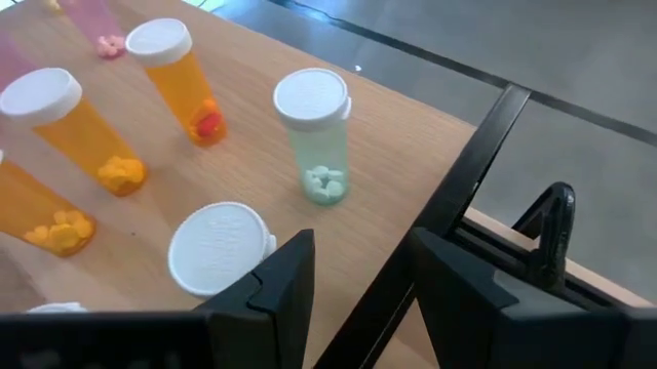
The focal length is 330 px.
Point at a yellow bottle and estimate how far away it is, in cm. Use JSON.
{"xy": [158, 41], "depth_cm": 13.9}
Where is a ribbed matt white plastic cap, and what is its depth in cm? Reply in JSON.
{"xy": [311, 93], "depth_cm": 11.5}
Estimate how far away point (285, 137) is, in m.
0.190
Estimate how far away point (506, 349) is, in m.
0.056
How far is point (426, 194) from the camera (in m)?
0.162
